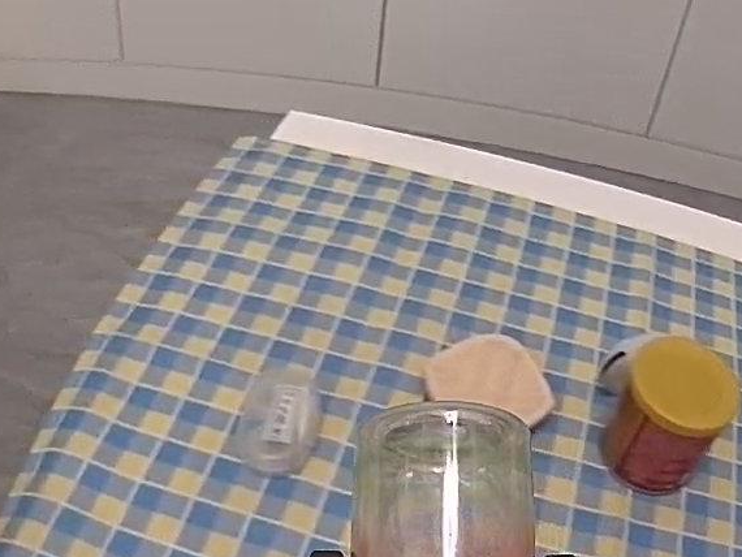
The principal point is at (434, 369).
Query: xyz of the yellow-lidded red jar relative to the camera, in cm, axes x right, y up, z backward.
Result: [11.1, -1.3, -35.9]
